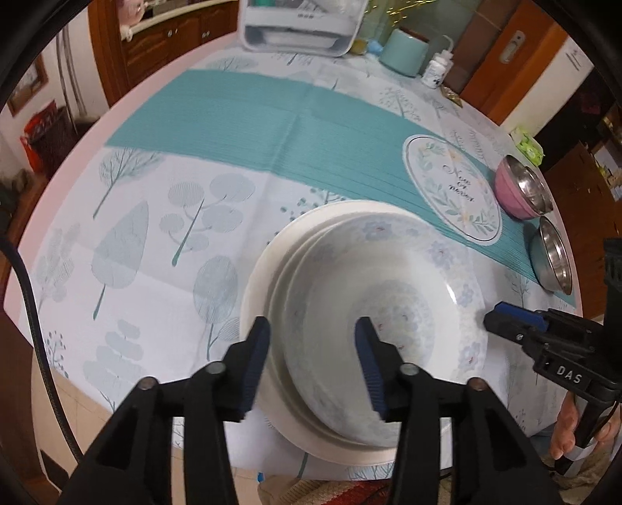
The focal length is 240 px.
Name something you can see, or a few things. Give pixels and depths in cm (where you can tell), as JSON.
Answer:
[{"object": "white bottle", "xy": [435, 70]}, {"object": "floral white plate", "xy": [393, 310], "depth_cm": 17.9}, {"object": "white dish rack", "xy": [299, 23]}, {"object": "pink bowl", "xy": [521, 186]}, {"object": "teal canister", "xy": [404, 51]}, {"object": "steel bowl", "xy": [551, 256]}]

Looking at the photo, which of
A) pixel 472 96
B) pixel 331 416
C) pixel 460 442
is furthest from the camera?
pixel 472 96

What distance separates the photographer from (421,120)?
1.128ft

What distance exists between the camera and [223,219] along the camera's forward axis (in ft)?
0.636

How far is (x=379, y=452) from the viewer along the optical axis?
0.434ft

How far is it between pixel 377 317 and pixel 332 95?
13.17 inches

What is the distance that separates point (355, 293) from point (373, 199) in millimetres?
112

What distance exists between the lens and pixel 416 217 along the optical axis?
0.217 m

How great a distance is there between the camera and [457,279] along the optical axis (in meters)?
0.189

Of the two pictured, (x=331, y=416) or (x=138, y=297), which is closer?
(x=331, y=416)

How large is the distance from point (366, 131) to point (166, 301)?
307 millimetres

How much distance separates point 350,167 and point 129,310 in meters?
0.257

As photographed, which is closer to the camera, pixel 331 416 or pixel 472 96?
pixel 331 416

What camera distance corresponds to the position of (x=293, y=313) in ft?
0.493

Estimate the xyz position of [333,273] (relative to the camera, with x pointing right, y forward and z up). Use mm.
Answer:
(18, 174, -7)

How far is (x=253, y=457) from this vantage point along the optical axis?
129 mm

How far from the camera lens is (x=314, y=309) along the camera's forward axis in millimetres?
164

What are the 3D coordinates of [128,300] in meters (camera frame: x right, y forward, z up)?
(-0.145, 0.151, -0.030)
